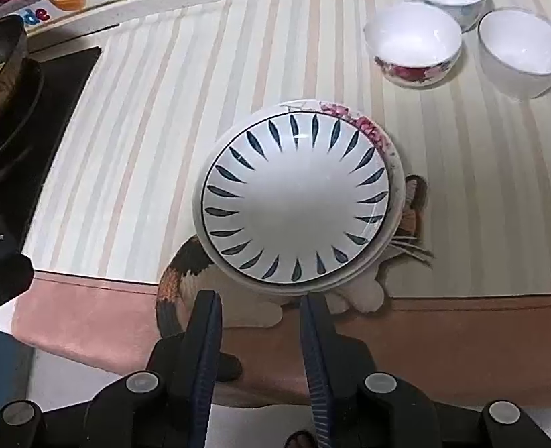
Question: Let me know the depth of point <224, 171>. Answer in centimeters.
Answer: 43.5 centimeters

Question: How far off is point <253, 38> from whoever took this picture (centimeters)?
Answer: 56.6 centimeters

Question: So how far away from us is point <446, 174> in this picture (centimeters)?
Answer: 41.5 centimeters

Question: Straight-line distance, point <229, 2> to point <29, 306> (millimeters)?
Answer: 566 millimeters

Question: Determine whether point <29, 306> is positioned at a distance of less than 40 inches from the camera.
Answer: yes

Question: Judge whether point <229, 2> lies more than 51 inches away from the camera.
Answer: no

